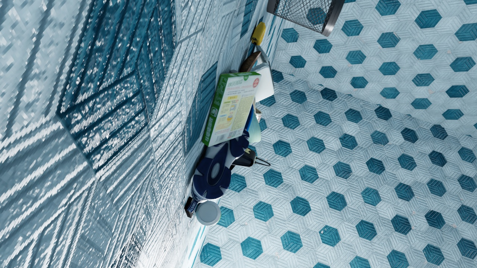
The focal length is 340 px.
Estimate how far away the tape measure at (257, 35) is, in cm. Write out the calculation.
Edges: (263, 22), (254, 43)
Actual size parallel to the image plane: about 7.0 cm
Apparent size = sqrt((263 - 254)^2 + (43 - 22)^2) = 23 px
Distance from the camera = focal length * actual size / apparent size = 340 * 7.0 / 23 = 103.5 cm
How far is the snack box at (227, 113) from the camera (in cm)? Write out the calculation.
Edges: (239, 72), (219, 143)
Actual size parallel to the image plane: about 17.0 cm
Apparent size = sqrt((239 - 219)^2 + (143 - 72)^2) = 74 px
Distance from the camera = focal length * actual size / apparent size = 340 * 17.0 / 74 = 78.1 cm
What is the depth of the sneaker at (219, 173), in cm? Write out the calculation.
Edges: (246, 130), (189, 215)
Actual size parallel to the image plane: about 26.5 cm
Apparent size = sqrt((246 - 189)^2 + (215 - 130)^2) = 102 px
Distance from the camera = focal length * actual size / apparent size = 340 * 26.5 / 102 = 88.3 cm
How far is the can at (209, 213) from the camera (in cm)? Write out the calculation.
Edges: (195, 213), (221, 213)
Actual size parallel to the image plane: about 9.4 cm
Apparent size = 221 - 195 = 26 px
Distance from the camera = focal length * actual size / apparent size = 340 * 9.4 / 26 = 122.9 cm
